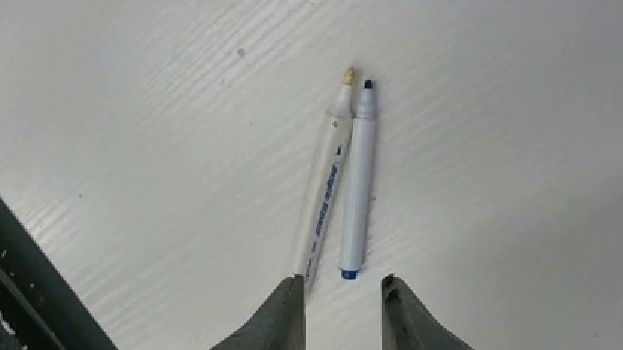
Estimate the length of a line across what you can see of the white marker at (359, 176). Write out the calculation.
True size ~ 8.6 cm
Edges: (349, 279), (370, 81)
Size in pixels = sqrt((370 - 349)**2 + (279 - 81)**2) = 199 px
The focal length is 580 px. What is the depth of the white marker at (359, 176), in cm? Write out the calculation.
Depth = focal length * true size / size in pixels = 580 * 8.6 / 199 = 25.1 cm
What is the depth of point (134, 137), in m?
0.271
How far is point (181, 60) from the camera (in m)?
0.257
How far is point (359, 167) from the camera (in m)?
0.246
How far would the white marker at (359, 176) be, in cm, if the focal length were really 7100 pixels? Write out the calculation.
Depth = focal length * true size / size in pixels = 7100 * 8.6 / 199 = 306.8 cm
